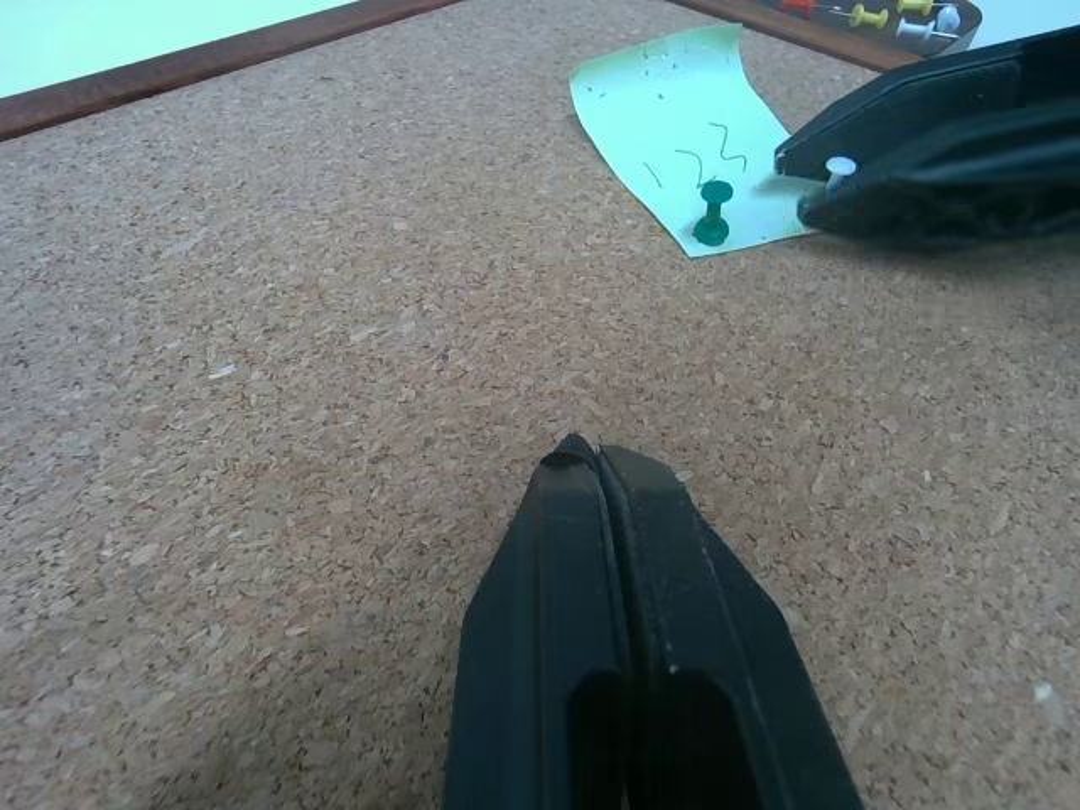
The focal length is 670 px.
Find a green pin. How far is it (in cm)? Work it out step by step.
Position in the image: (711, 232)
Edge pixels: (709, 245), (716, 181)
Span in pixels = sqrt((716 - 709)^2 + (245 - 181)^2) = 64 px
Actual span: about 1.5 cm
Depth = focal length * actual span / span in pixels = 670 * 1.5 / 64 = 15.7 cm
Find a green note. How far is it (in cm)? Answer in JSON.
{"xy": [672, 113], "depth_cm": 19.2}
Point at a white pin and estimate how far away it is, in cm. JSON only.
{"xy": [841, 167], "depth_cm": 15.3}
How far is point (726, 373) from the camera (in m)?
0.12
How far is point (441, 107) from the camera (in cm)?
18.7
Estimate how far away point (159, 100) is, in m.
0.18
